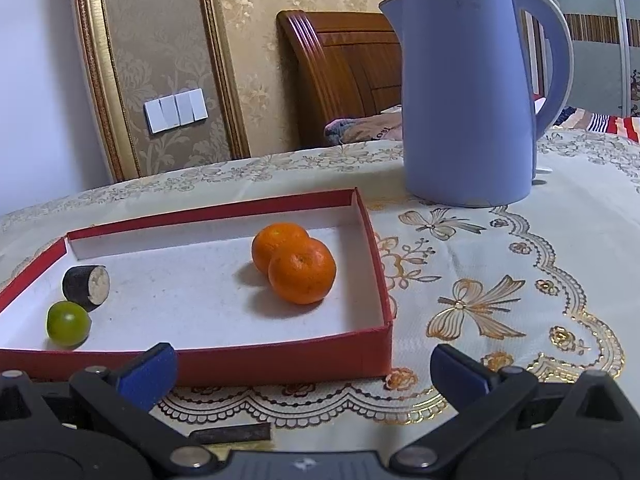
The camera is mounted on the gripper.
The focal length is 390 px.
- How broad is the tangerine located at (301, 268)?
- 0.042 m
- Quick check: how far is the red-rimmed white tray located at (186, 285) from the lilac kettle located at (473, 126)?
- 0.293 m
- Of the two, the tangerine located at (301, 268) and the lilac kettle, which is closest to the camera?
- The tangerine
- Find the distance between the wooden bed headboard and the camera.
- 1.219 m
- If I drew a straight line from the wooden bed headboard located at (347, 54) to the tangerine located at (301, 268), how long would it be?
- 1.219 m
